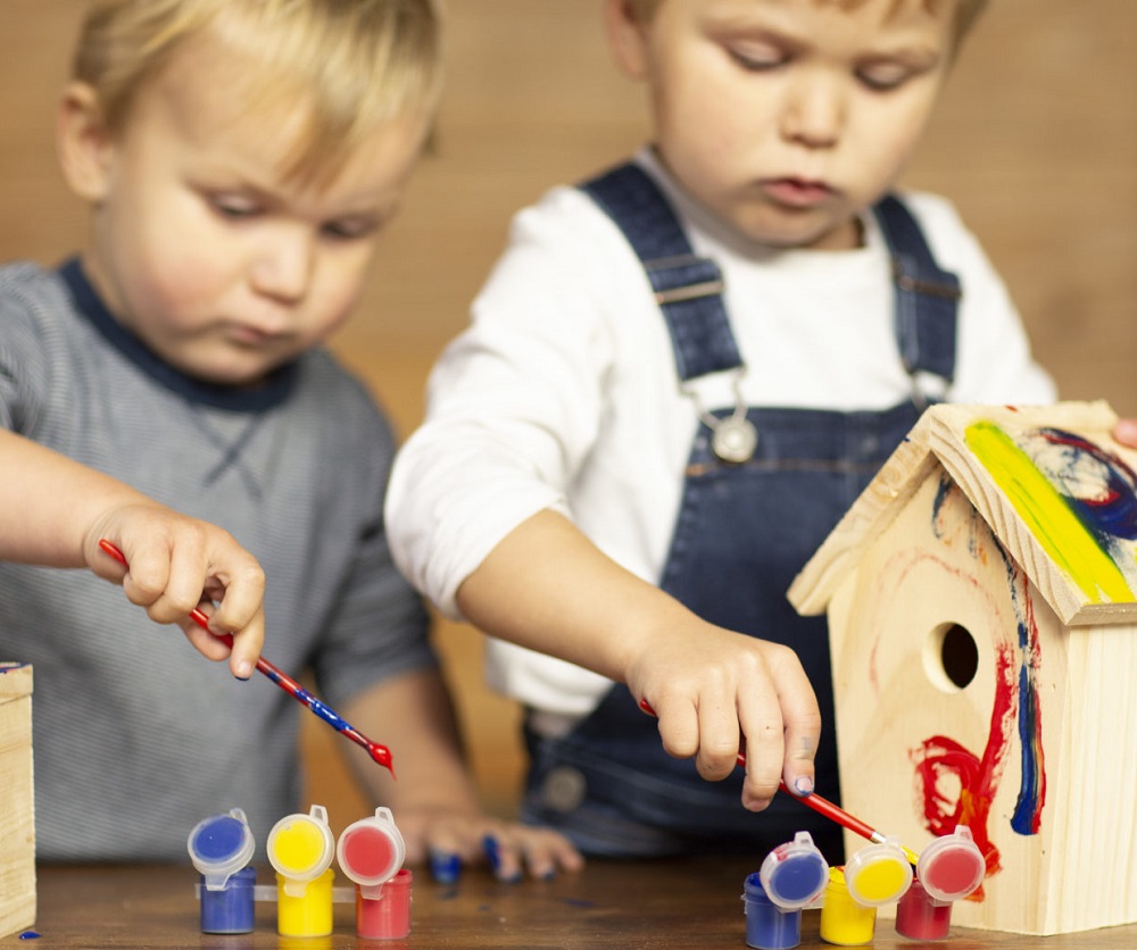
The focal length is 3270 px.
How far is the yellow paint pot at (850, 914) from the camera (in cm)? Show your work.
Endpoints: (840, 868), (840, 946)
Physical size ≈ 3.2 cm
Size in the image = 946 − 868 = 78 px
Depth = focal length × physical size / size in the image = 3270 × 3.2 / 78 = 134.2 cm
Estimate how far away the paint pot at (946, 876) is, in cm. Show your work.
Endpoints: (968, 828), (900, 935)
Physical size ≈ 5.1 cm
Size in the image = √((968 − 900)² + (935 − 828)²) = 127 px
Depth = focal length × physical size / size in the image = 3270 × 5.1 / 127 = 131.3 cm
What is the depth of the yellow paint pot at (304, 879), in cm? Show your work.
Endpoints: (313, 806), (312, 937)
Physical size ≈ 5.4 cm
Size in the image = √((313 − 312)² + (937 − 806)²) = 131 px
Depth = focal length × physical size / size in the image = 3270 × 5.4 / 131 = 134.8 cm
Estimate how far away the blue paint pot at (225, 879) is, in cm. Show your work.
Endpoints: (216, 815), (236, 935)
Physical size ≈ 5.0 cm
Size in the image = √((236 − 216)² + (935 − 815)²) = 122 px
Depth = focal length × physical size / size in the image = 3270 × 5.0 / 122 = 134.0 cm
